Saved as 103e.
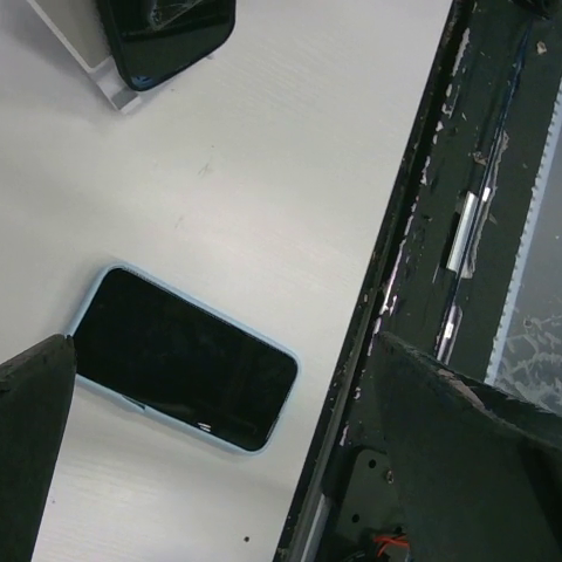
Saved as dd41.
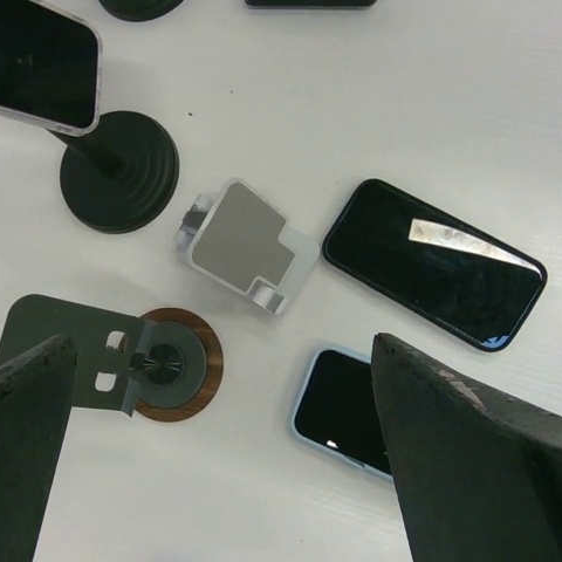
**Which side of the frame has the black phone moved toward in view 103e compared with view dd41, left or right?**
left

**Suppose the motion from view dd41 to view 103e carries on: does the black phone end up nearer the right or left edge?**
left

